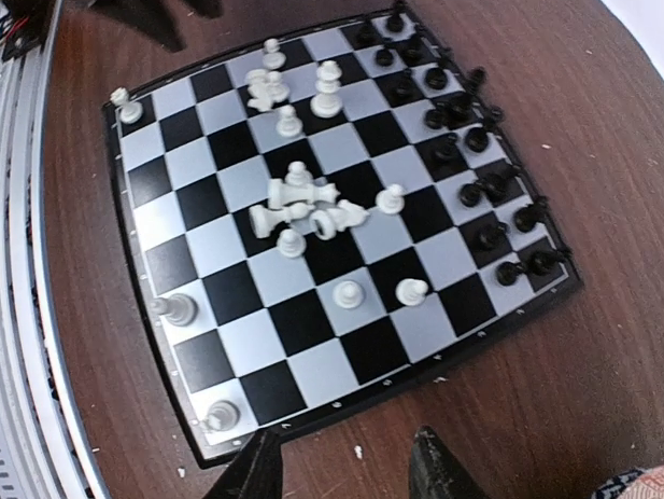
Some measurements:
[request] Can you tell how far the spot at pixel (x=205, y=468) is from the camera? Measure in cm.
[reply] 18.4 centimetres
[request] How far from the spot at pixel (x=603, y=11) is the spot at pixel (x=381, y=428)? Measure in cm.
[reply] 56.7 centimetres
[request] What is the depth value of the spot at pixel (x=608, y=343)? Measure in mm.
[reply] 221 millimetres
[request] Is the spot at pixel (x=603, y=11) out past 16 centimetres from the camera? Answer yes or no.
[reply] yes
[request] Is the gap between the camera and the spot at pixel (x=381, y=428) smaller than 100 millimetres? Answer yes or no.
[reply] no
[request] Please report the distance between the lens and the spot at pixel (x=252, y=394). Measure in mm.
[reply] 196 millimetres
